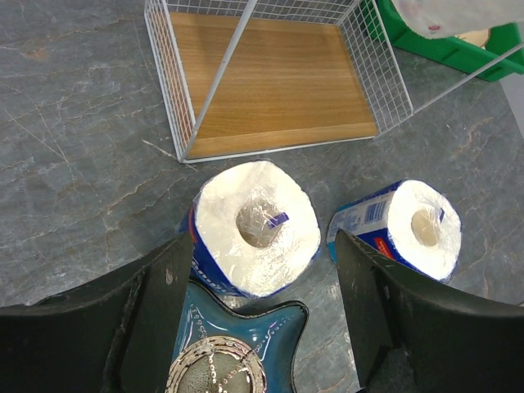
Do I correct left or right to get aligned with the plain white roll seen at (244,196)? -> Left
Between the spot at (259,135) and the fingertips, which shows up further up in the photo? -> The spot at (259,135)
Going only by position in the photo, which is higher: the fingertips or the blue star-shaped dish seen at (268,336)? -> The fingertips
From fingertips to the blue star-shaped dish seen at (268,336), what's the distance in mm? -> 221 mm
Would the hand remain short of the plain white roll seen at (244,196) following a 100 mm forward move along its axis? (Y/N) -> N
